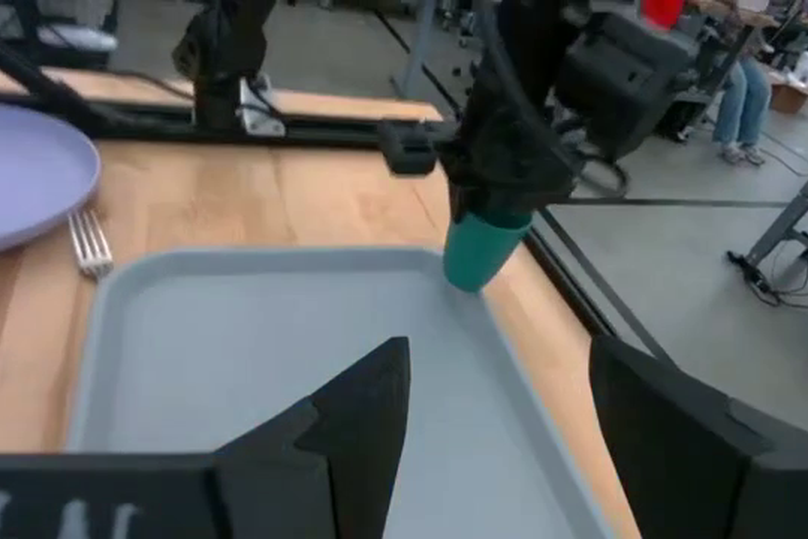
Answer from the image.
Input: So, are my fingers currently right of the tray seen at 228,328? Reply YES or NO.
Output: YES
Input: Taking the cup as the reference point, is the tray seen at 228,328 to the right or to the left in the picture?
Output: left
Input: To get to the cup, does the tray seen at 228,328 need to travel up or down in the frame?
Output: up
